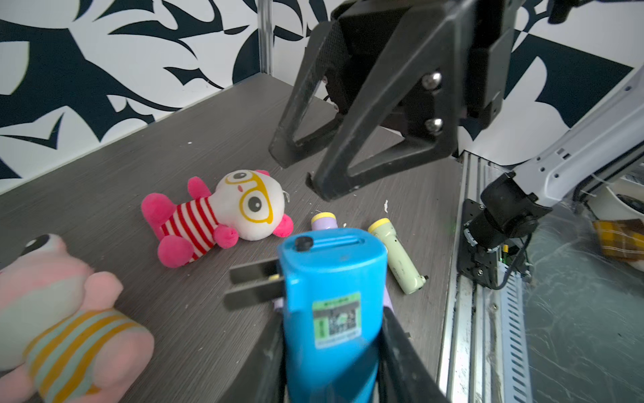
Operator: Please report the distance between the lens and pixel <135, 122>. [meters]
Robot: 0.513
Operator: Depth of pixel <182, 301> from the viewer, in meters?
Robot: 0.313
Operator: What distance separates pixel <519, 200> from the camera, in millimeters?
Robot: 368
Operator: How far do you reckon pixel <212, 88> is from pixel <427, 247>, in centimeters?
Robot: 70.0
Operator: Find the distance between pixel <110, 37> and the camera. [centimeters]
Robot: 42.3
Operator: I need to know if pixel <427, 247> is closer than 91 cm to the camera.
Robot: Yes
